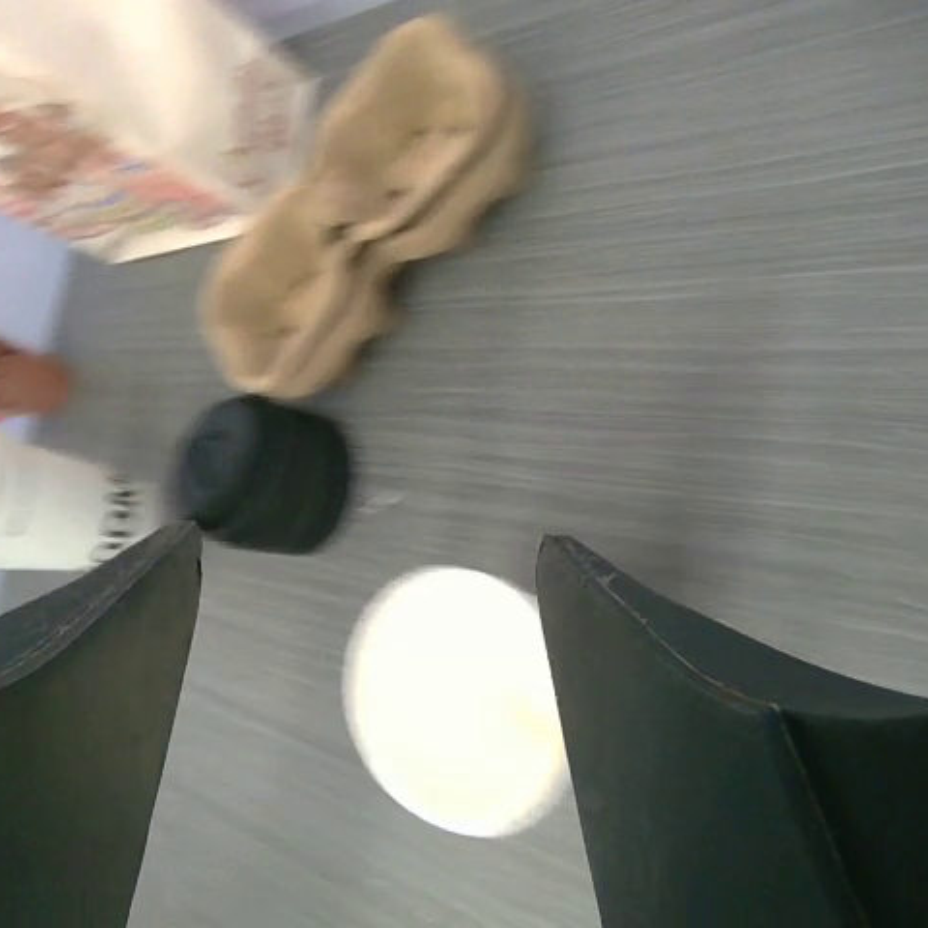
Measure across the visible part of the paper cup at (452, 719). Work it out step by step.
Real size ≈ 9.0 cm
Edges: (423, 569), (476, 836)
Apparent size = √((476 - 423)² + (836 - 569)²) = 272 px
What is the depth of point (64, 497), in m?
0.469
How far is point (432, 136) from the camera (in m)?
0.405
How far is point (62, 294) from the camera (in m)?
0.697
